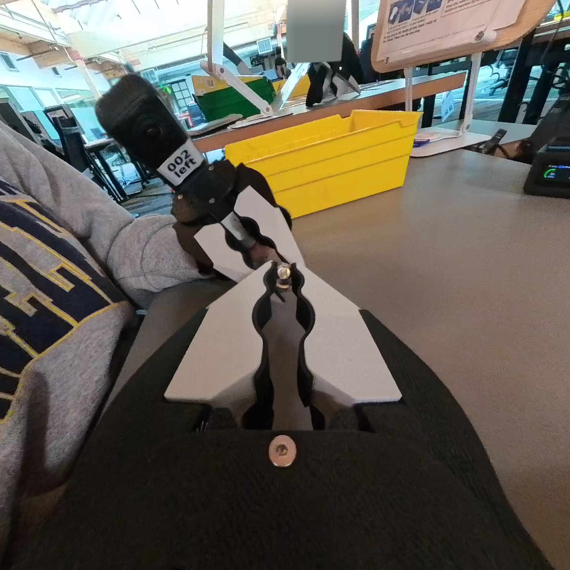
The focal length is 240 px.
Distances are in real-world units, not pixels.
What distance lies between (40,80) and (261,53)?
14.613 feet

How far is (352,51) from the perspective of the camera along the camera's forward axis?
0.866 metres

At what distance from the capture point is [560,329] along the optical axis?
0.555ft

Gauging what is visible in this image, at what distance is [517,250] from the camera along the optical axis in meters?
0.236

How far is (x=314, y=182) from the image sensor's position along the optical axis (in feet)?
1.188

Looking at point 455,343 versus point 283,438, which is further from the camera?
point 455,343

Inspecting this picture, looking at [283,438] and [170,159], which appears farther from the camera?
[170,159]

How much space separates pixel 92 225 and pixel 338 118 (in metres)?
0.482

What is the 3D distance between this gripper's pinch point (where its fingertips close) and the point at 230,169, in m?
0.124

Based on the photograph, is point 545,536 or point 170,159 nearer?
point 545,536

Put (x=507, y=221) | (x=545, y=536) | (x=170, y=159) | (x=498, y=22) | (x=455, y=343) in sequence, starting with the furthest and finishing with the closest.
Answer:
(x=498, y=22) → (x=507, y=221) → (x=170, y=159) → (x=455, y=343) → (x=545, y=536)

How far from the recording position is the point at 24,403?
17.3cm

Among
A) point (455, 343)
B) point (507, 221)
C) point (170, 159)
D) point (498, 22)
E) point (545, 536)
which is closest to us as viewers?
point (545, 536)

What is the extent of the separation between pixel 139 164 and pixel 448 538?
5082mm

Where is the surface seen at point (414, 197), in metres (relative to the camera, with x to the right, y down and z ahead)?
(0.199, -0.134, 0.367)

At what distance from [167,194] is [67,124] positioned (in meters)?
1.416

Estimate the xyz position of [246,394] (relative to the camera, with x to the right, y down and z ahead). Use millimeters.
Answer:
(-11, 32, 70)

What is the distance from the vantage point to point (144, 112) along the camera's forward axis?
0.525 ft

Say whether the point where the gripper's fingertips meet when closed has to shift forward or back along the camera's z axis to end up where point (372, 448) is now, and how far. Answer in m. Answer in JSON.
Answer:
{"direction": "back", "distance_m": 0.103}

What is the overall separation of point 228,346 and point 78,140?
310.1 centimetres

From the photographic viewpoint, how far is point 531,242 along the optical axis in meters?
0.241

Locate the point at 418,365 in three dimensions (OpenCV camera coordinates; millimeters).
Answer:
(41, 25, 73)

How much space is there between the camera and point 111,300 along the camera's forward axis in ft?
0.839

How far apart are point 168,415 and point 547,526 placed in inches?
6.59

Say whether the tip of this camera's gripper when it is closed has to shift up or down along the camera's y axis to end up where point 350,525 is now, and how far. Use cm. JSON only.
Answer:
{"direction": "down", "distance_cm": 5.4}

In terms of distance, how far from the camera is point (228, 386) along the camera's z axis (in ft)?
0.219

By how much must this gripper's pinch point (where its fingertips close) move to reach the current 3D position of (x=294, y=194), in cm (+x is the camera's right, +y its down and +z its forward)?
(1.5, -12.6, 21.5)
